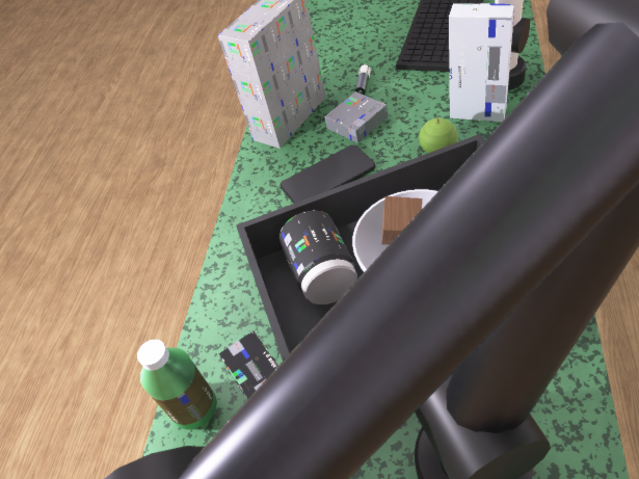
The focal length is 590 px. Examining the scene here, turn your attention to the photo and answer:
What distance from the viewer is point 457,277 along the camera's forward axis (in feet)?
0.910

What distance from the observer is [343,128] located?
1.005 metres

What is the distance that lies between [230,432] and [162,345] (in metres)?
0.338

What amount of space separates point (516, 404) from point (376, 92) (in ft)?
2.452

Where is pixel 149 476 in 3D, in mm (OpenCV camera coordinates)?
(-98, 137, 347)

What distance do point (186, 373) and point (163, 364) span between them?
32mm

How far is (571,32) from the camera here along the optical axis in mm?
295

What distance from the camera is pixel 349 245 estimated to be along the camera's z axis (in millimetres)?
859

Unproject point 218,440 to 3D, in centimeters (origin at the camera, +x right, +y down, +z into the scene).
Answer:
(-5.5, 11.0, 32.9)

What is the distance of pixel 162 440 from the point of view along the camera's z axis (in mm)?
721

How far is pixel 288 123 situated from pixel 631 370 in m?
0.982

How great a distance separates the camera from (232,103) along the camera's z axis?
90.52 inches

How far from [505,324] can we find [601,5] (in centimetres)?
22.1

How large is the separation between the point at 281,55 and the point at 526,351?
2.252 ft

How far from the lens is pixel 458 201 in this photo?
0.931ft

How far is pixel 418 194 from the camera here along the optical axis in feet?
2.665

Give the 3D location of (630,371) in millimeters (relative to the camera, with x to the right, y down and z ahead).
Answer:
(719, 305, 1349)

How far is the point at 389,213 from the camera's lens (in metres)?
0.743
